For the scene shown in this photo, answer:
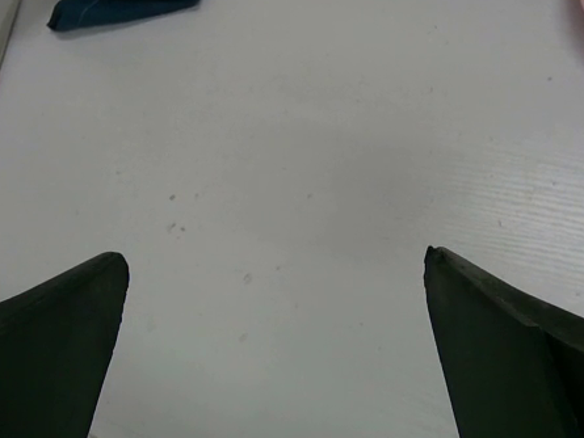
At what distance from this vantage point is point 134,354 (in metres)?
0.434

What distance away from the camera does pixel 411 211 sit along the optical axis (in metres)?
0.389

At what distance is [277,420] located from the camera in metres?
0.380

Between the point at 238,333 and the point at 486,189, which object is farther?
the point at 238,333

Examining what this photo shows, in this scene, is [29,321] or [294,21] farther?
[294,21]

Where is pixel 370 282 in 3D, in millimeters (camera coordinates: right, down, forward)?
(58, 46, 385)

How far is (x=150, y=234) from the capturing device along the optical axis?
46.0 centimetres

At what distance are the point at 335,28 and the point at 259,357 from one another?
11.28 inches

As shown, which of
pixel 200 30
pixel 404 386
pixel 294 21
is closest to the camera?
pixel 404 386

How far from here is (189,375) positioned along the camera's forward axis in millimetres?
412

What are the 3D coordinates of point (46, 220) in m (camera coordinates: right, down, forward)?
(-0.239, 0.002, 0.505)

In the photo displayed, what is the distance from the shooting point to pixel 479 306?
10.6cm

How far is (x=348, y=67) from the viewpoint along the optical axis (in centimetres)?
43.8

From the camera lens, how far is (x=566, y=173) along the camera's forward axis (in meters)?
0.361

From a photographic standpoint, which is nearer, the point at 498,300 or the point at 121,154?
the point at 498,300

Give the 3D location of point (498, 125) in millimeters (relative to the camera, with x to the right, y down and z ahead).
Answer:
(154, -70, 384)

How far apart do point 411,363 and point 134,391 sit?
0.222 m

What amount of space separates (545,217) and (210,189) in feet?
0.867

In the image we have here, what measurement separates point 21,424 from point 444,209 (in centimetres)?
33.2

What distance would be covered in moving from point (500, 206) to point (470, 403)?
0.923 feet

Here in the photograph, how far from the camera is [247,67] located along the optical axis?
471mm

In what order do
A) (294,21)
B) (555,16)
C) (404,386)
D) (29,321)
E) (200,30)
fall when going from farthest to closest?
(200,30), (294,21), (555,16), (404,386), (29,321)
